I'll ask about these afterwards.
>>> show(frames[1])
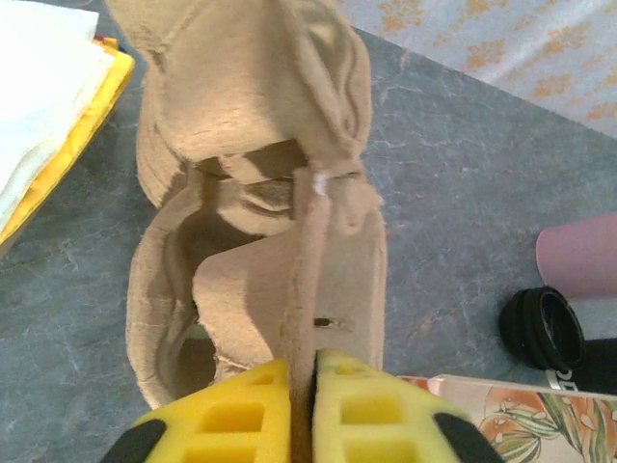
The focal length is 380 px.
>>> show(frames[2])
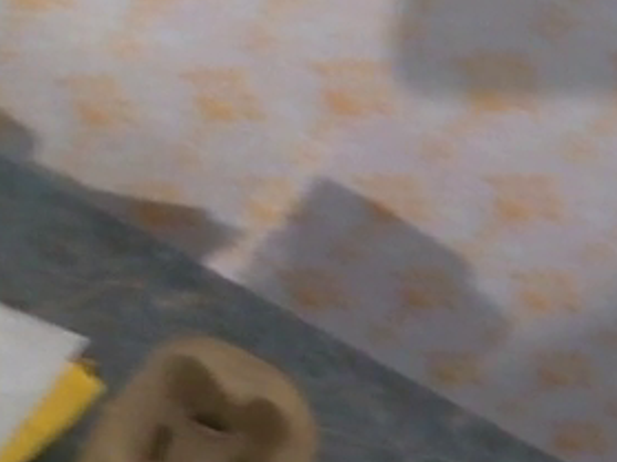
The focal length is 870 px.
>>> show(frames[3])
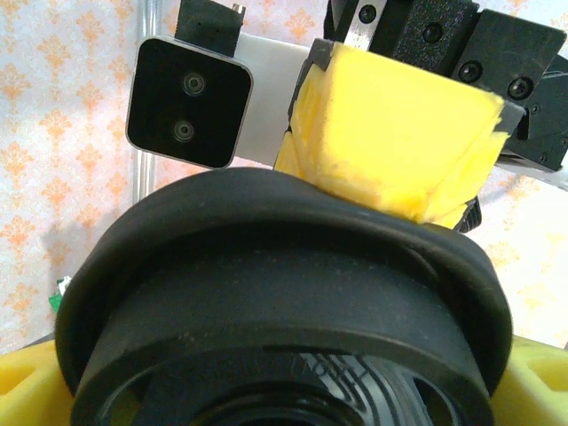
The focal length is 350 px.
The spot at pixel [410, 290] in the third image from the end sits thirty-nine centimetres from the camera.
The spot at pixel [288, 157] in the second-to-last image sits sixty-four centimetres from the camera.
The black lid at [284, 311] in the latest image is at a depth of four centimetres.
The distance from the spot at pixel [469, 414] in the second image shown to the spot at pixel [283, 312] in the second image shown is twenty centimetres.
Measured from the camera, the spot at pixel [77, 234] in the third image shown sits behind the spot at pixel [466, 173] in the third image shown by sixty-five centimetres.
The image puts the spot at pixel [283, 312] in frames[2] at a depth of seventy-four centimetres.
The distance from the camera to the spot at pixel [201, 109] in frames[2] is sixty-three centimetres.
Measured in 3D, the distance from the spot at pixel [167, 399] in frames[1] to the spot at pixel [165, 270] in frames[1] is five centimetres.
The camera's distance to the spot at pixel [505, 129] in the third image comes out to eight centimetres.
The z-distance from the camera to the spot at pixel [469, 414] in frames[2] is seventy-eight centimetres.
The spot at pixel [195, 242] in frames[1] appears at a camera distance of sixteen centimetres.
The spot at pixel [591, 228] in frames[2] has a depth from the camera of sixty-one centimetres.
